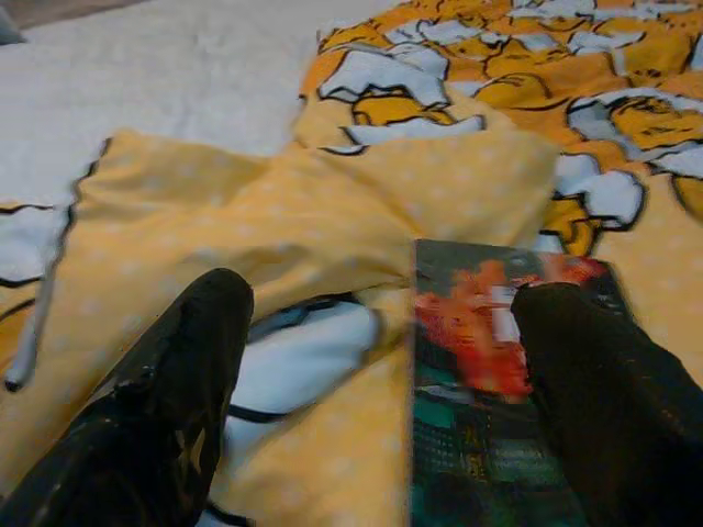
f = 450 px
### How far is the point at (562, 377) away from the book at (483, 374)?
roughly 18.2 cm

### Report the depth value at the point at (18, 335).
roughly 31.2 cm

### From where this photo was taken, how far away is the book at (483, 374)?
roughly 25.6 cm

### How far are the point at (18, 335) and the point at (556, 286) from each other?
roughly 35.4 cm

